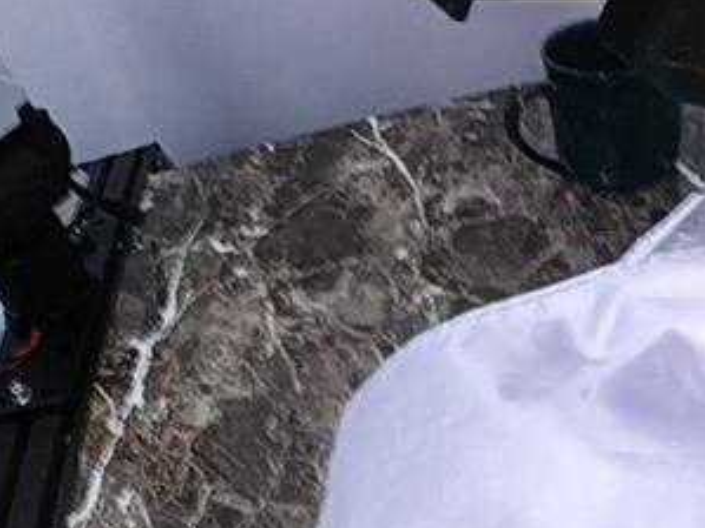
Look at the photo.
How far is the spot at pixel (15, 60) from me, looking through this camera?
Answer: I'd say 25.1 inches.
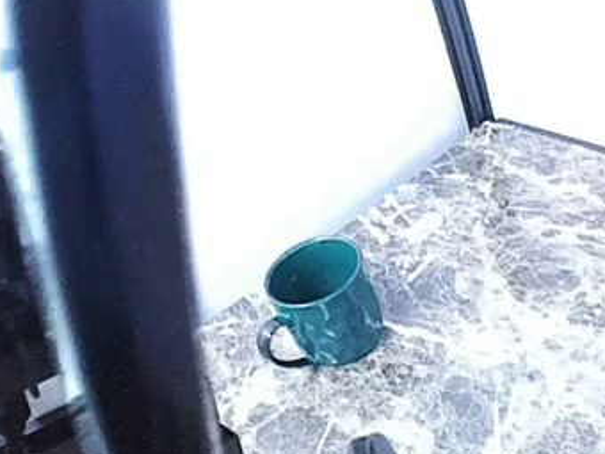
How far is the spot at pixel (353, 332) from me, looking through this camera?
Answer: I'd say 20.4 inches.
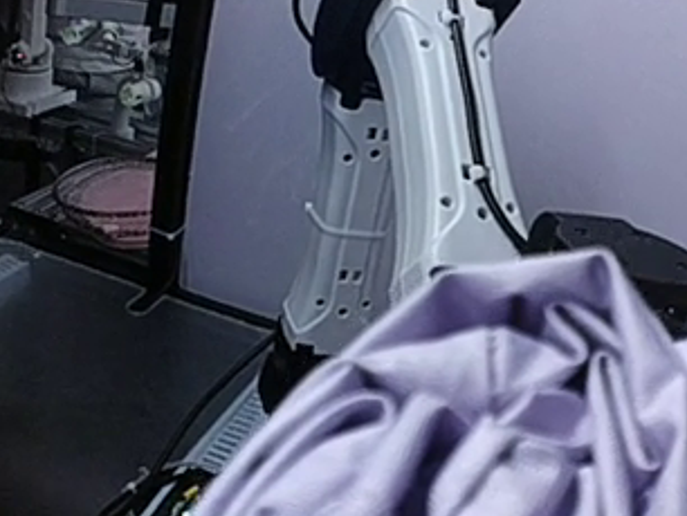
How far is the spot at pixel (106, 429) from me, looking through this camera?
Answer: I'd say 25.9 inches.
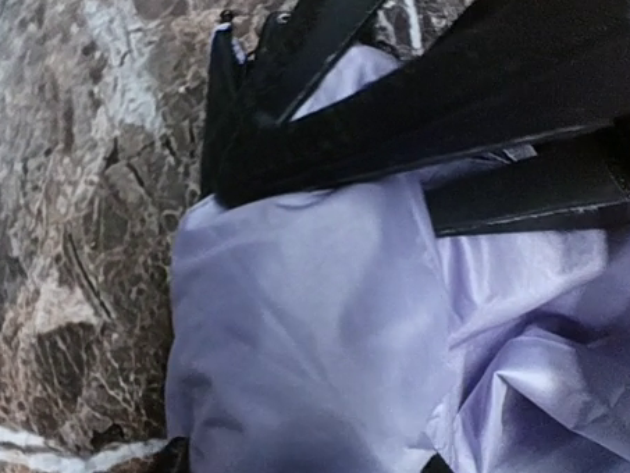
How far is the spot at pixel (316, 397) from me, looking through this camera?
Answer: I'd say 2.8 inches.
